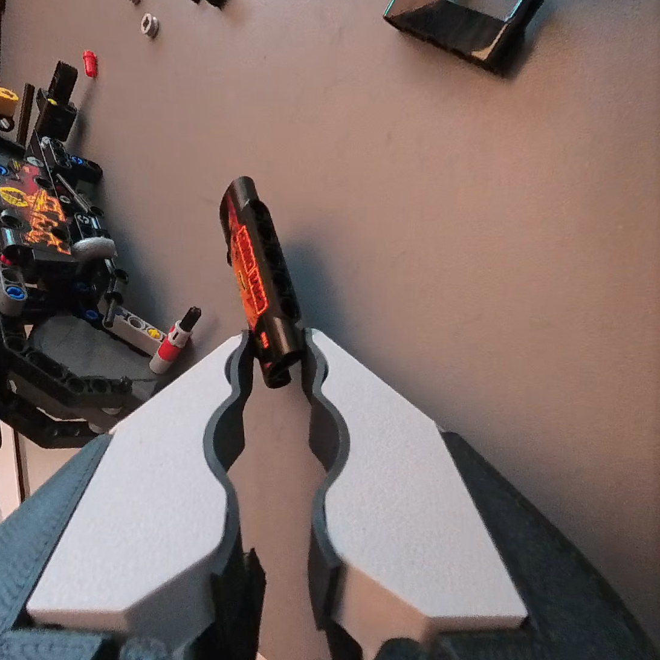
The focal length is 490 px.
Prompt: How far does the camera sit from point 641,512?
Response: It's about 102 mm away.

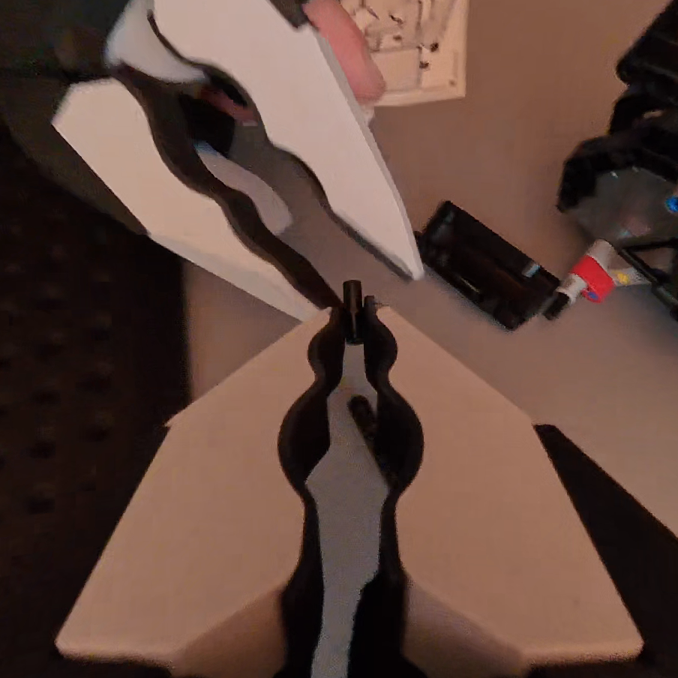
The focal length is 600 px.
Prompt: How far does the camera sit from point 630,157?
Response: It's about 163 mm away.

